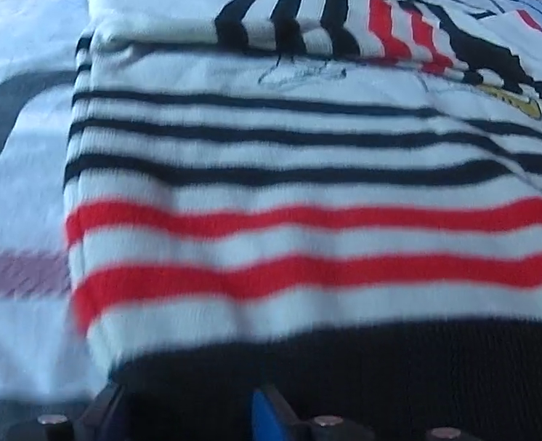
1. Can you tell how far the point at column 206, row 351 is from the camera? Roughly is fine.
about 17 cm
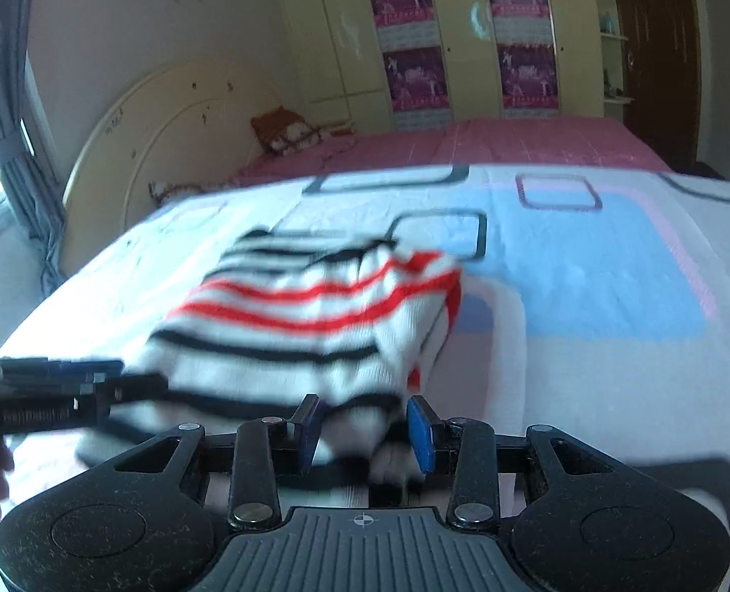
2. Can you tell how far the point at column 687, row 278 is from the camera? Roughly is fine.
about 25 cm
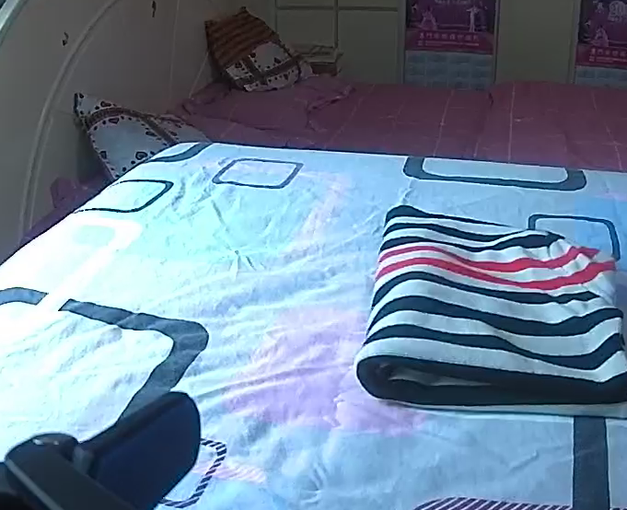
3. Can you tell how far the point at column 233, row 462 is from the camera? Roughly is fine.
about 49 cm
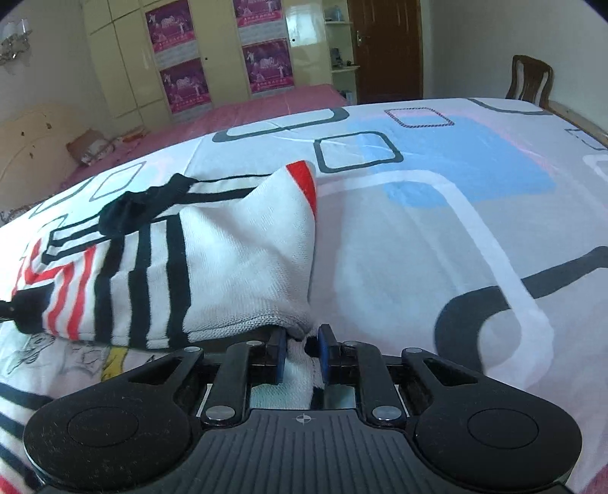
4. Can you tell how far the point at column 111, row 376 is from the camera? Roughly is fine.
about 16 cm
